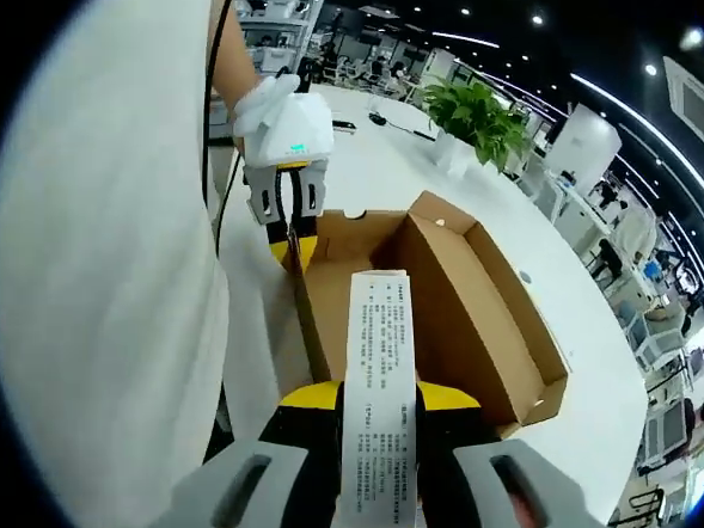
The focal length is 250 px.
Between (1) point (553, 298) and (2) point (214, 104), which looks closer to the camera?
(1) point (553, 298)

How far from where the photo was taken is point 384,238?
34.6 cm

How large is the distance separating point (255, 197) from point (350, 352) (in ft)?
0.62

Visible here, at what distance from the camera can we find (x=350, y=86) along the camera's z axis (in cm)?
452.1

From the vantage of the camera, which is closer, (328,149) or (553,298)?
(328,149)

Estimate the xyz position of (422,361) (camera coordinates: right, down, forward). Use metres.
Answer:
(0.085, 0.118, 0.282)

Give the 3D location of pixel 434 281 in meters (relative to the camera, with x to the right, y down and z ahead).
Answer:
(0.095, 0.020, 0.281)

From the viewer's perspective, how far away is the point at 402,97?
4.82m

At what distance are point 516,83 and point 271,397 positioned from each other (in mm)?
7246

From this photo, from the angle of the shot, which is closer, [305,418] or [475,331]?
[305,418]

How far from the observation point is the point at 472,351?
22.3cm

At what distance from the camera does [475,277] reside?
0.33 m

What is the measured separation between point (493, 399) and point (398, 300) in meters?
0.18

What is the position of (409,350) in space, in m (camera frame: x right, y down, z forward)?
(0.022, 0.034, 0.094)

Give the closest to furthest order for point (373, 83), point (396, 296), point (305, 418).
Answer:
point (305, 418), point (396, 296), point (373, 83)

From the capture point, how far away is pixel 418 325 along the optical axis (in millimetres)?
302

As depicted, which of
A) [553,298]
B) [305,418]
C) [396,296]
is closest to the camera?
[305,418]

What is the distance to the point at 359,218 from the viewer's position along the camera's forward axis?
1.012 feet

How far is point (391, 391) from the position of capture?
86 millimetres

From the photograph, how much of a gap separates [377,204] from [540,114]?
637.2 cm

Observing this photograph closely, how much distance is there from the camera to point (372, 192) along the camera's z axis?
516 mm

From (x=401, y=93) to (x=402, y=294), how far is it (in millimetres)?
6248

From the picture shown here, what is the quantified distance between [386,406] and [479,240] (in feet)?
1.23
